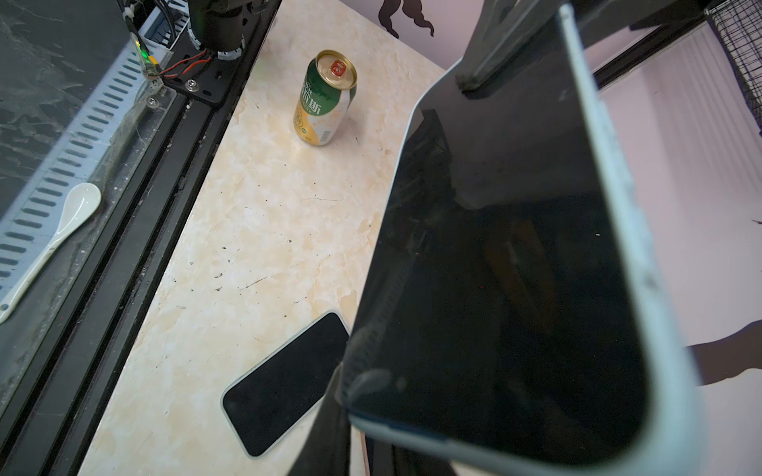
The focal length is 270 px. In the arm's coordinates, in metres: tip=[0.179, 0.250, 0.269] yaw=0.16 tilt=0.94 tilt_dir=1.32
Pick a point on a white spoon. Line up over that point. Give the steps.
White spoon: at (62, 230)
Spot straight below the gripper: (259, 348)
Error right in the image ≈ -0.191 m
Error up in the image ≈ 0.101 m
Image right, in the arm's axes = (cos(yaw), sin(yaw)) = (cos(0.16), sin(0.16)) = (0.987, 0.159)
Image up, in the arm's axes = (-sin(yaw), cos(yaw)) = (-0.159, 0.987)
Move = error right * image right + error up * image up = -0.191 * (0.987, 0.159) + 0.101 * (-0.159, 0.987) = (-0.205, 0.069) m
New position = tip + move = (0.179, 0.250) + (-0.205, 0.069) = (-0.026, 0.319) m
Distance to move = sqrt((-0.205)^2 + 0.069^2) = 0.216 m
Lined up already (within 0.02 m)? 0.216 >= 0.02, so no
